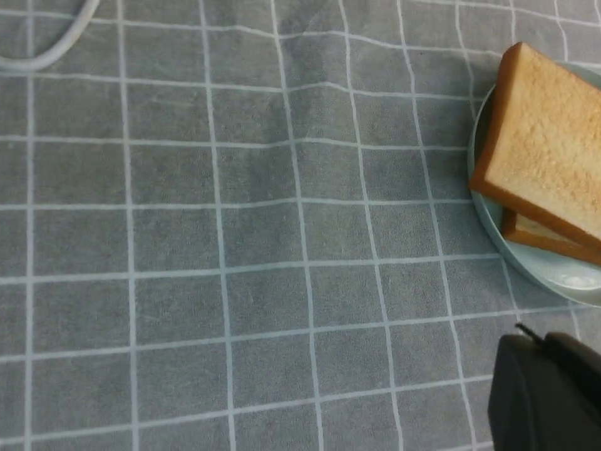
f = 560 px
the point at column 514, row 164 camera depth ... 346 millimetres
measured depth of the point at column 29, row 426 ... 253 millimetres
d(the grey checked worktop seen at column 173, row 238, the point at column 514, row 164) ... 208 millimetres
